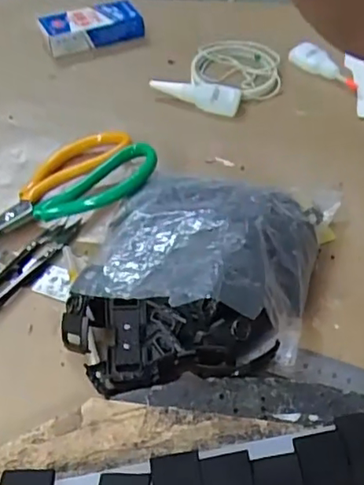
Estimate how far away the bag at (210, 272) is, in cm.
39.7
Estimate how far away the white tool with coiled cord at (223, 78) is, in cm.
57.2
